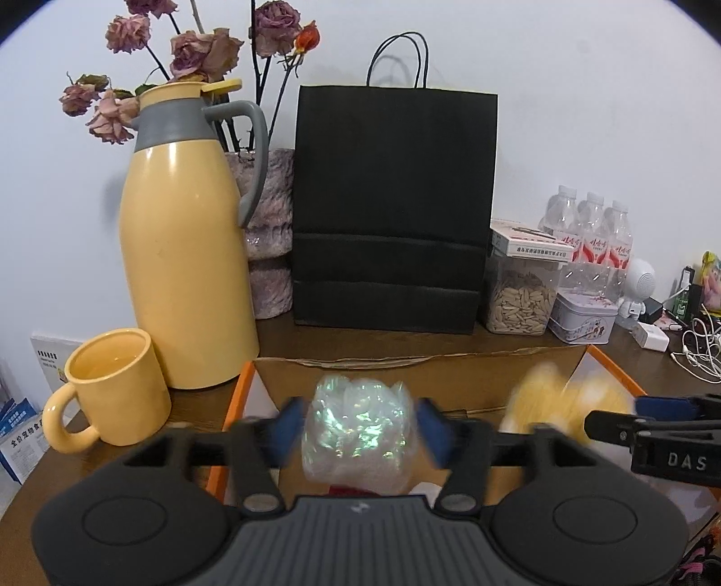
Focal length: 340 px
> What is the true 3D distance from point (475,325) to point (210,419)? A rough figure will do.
Roughly 371 millimetres
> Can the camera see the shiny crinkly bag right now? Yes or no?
Yes
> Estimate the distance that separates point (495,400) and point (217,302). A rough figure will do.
Roughly 283 millimetres
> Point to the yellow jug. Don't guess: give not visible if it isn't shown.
(189,253)
